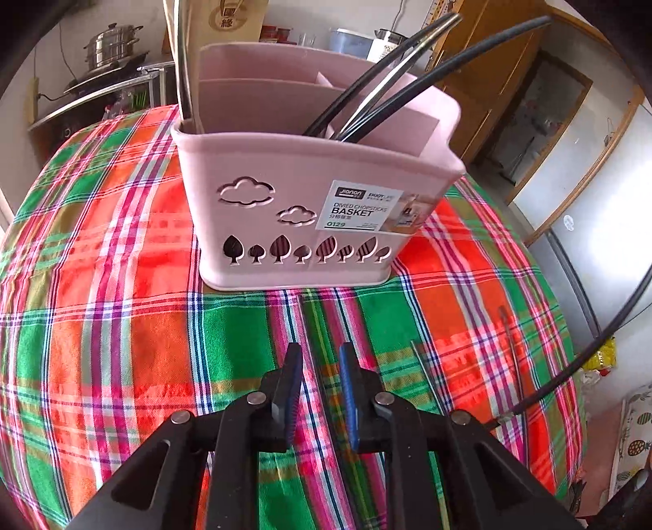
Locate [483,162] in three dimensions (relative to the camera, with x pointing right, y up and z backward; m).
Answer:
(2.101, 1.616, -2.490)

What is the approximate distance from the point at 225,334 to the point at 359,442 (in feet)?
0.351

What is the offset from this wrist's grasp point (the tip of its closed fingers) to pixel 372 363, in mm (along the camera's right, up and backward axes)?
(33, -16, -28)

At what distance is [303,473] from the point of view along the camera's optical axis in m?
0.113

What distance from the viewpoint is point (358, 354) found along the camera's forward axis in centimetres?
15.9

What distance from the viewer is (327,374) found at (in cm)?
14.7

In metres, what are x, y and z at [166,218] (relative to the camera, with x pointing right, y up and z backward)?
(-0.129, 0.055, -0.173)

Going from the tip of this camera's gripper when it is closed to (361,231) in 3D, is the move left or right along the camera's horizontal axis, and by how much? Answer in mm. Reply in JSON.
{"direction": "right", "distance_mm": 22}

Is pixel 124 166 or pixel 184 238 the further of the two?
pixel 124 166

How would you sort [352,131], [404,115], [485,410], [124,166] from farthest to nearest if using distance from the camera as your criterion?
1. [124,166]
2. [485,410]
3. [404,115]
4. [352,131]

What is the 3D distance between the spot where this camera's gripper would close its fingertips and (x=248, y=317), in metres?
0.054

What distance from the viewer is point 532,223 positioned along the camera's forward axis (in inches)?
75.36

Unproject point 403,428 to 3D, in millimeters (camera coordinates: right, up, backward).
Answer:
(23, -42, -62)

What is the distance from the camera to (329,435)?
128mm

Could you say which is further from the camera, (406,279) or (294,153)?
(406,279)

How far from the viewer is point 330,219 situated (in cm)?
12.8

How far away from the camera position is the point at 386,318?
0.584 feet

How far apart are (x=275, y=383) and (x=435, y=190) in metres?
0.120

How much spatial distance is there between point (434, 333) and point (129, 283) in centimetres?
23.1

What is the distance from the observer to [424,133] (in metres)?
0.127

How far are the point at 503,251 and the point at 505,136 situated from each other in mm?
3413

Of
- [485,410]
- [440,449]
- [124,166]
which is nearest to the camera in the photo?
[440,449]

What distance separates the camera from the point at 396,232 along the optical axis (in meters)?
0.147

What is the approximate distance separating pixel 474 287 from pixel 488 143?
127.85 inches

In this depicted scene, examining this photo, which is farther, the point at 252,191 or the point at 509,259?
the point at 509,259

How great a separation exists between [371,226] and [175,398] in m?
0.151

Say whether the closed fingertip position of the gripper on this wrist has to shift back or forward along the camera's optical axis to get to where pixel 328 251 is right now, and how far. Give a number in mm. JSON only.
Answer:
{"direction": "forward", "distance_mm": 26}
